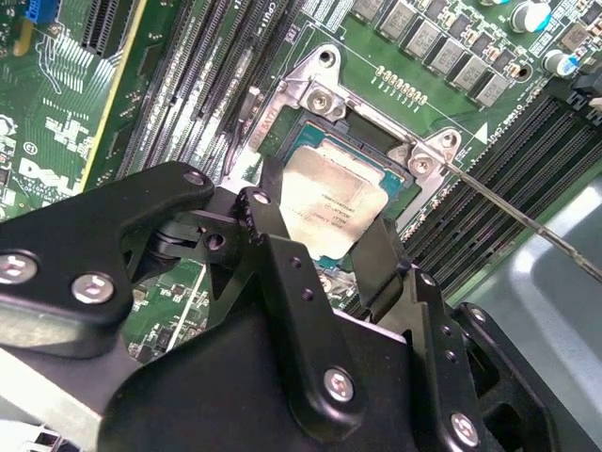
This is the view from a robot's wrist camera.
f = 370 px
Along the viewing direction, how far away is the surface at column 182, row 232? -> Roughly 10.3 centimeters.
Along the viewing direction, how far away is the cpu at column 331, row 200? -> Roughly 14.9 centimeters.
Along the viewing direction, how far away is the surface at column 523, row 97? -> Roughly 13.5 centimeters.
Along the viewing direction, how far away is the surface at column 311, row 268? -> Roughly 9.0 centimeters.
